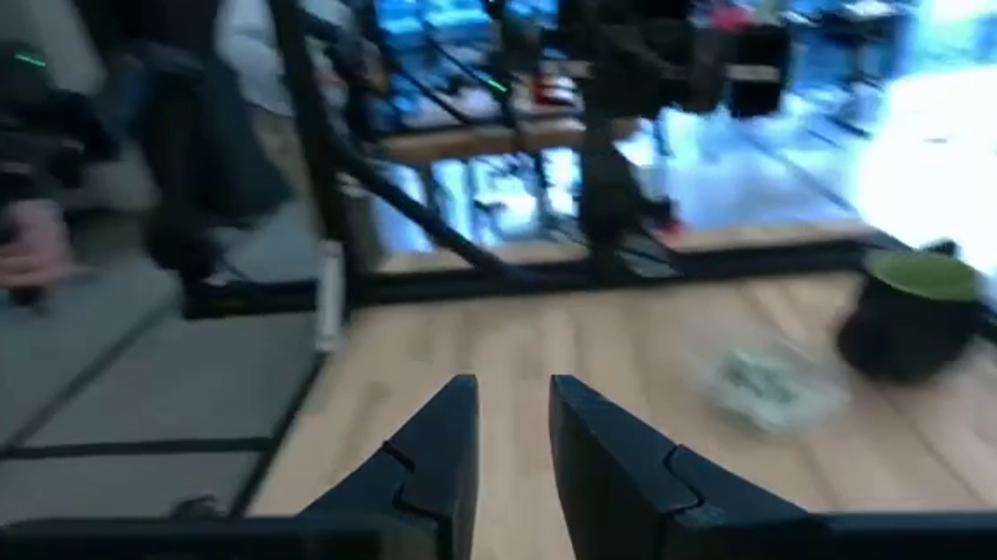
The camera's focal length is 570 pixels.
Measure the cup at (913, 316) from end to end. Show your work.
Actual span ≈ 12.7 cm
Edges: (889, 380), (937, 254)
Apparent span = √((937 - 889)² + (380 - 254)²) = 135 px
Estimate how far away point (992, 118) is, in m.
3.609
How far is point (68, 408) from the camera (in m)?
2.229
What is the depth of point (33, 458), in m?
1.976
